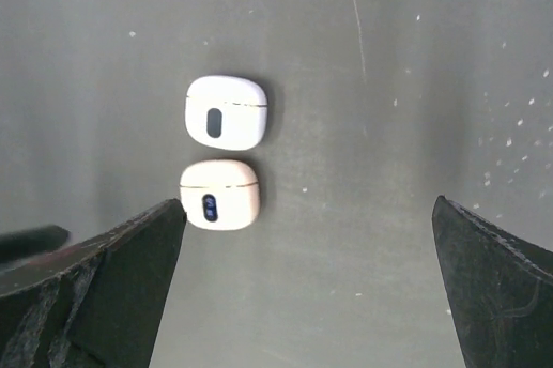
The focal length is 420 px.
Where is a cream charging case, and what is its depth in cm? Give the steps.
Pixel: (219, 189)
Edges: (181, 195), (259, 195)
Size in pixels = 259 - 181 = 78 px
True size ≈ 5.2 cm
Depth = focal length · true size / size in pixels = 420 · 5.2 / 78 = 28.0 cm
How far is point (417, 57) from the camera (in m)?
0.23
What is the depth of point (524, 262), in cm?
9.0
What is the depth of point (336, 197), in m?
0.26
